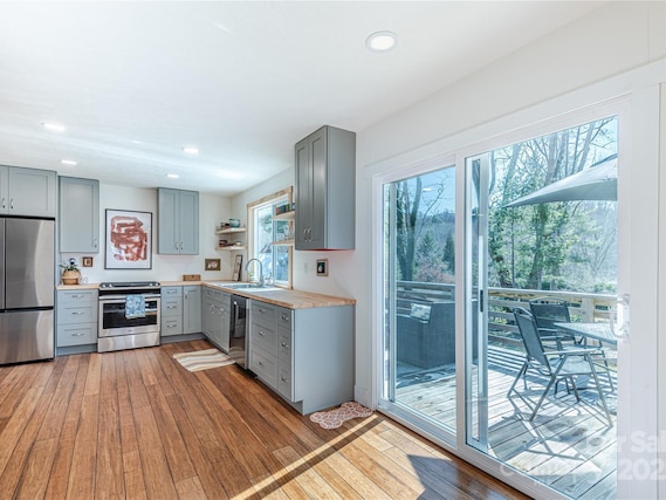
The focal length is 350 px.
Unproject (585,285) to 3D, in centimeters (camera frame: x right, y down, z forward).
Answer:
(124, 17, 171)

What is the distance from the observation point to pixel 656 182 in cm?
142

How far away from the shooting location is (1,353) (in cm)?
407

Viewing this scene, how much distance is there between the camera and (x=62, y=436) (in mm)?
2479

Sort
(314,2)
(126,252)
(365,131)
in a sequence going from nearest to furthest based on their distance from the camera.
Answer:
(314,2), (365,131), (126,252)

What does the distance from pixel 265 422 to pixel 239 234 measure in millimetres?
3757

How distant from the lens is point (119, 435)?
2503 mm

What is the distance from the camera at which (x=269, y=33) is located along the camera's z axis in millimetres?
1777

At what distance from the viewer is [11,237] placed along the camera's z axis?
13.5ft

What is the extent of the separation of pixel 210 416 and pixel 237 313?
1.39 m

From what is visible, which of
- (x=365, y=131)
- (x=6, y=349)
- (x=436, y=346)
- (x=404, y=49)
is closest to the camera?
(x=404, y=49)

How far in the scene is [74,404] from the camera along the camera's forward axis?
3028 millimetres

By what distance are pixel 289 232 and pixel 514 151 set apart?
9.08ft

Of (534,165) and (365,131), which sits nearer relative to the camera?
(534,165)

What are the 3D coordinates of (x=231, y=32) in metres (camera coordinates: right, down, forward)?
(-0.52, -1.10, 1.76)

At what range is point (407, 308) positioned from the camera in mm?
2817

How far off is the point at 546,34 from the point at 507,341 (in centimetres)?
168

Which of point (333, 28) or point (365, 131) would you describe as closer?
point (333, 28)

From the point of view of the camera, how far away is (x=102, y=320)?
15.3 ft

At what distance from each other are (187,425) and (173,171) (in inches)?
124

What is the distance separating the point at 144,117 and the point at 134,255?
11.1 ft

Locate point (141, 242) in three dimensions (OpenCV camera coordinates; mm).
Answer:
(-3069, -111, 5558)

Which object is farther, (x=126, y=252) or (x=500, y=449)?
(x=126, y=252)
